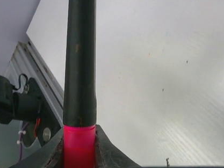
Q: need distance the point at (135, 28) to the black pen at (81, 53)
A rough figure will do. Don't use digits.
A: twenty-six centimetres
Q: need distance the point at (35, 40) to the point at (130, 144)
A rough figure will do. Don't use digits.
A: forty-three centimetres
Q: need distance the point at (39, 67) to the point at (87, 60)
A rough figure will do. Don't use digits.
A: forty-seven centimetres
Q: need distance the point at (2, 67) to the point at (158, 19)
A rough figure will do. Don't use digits.
A: fifty-seven centimetres
Q: Tell me whether the point at (158, 19) is closer to the camera than the black pen at (81, 53).
A: no
